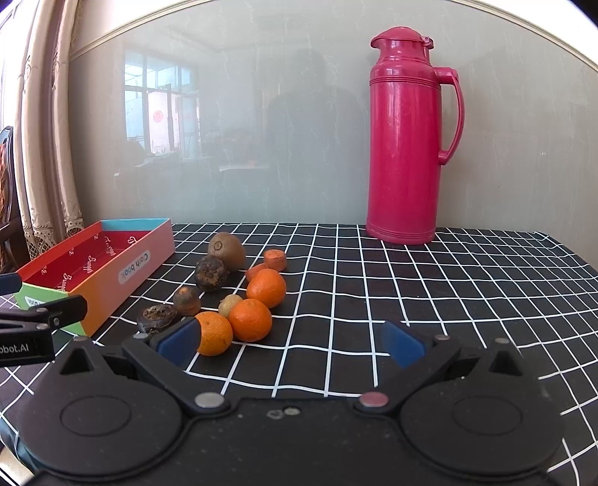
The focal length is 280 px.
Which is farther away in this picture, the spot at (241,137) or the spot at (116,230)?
spot at (241,137)
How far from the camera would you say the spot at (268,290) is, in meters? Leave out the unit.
0.287
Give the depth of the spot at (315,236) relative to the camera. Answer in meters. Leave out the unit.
0.510
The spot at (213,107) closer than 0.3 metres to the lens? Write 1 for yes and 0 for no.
0
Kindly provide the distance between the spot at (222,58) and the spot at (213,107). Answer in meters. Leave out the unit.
0.122
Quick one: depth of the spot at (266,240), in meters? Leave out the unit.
0.496
